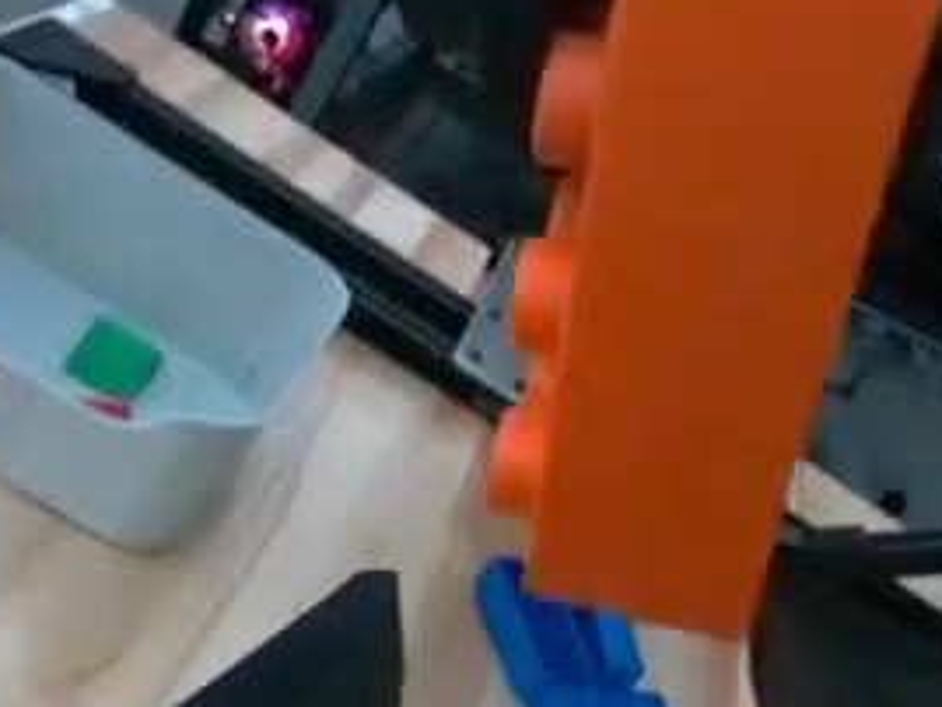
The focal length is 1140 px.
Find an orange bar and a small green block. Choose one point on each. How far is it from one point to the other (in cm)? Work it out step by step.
Orange bar: pixel (740, 176), depth ≈ 8.3 cm
Small green block: pixel (113, 355), depth ≈ 48.9 cm
Difference in the image plane ≈ 17.4 cm
Depth difference = 48.9 − 8.3 = 40.6 cm
Distance = √(difference in the image plane² + depth difference²) = √(17.4² + 40.6²) = 44.2 cm
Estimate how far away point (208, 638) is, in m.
0.430
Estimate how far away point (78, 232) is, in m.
0.516
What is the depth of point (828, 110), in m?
0.081
